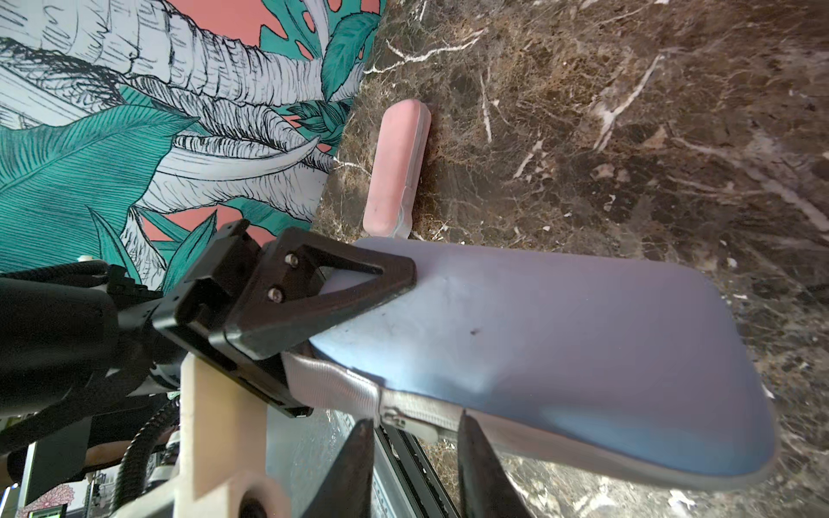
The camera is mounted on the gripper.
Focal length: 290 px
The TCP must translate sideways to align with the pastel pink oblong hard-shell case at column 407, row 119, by 7 mm to the left.
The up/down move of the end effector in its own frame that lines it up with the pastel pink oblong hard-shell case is 78 mm up.
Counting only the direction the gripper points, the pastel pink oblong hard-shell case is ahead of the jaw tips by 353 mm.
